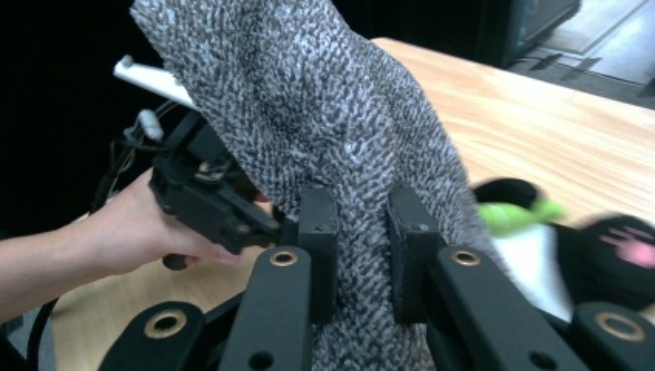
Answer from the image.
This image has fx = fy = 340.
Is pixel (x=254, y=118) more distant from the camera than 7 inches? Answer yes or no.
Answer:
No.
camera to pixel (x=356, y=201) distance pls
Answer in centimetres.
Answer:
8.8 centimetres.
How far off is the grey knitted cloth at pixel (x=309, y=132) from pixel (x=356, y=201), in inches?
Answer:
0.9 inches.
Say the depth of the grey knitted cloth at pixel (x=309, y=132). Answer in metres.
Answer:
0.093 metres.
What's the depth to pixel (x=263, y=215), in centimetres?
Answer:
22.8 centimetres.
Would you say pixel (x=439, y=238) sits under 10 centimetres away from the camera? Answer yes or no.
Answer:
Yes.
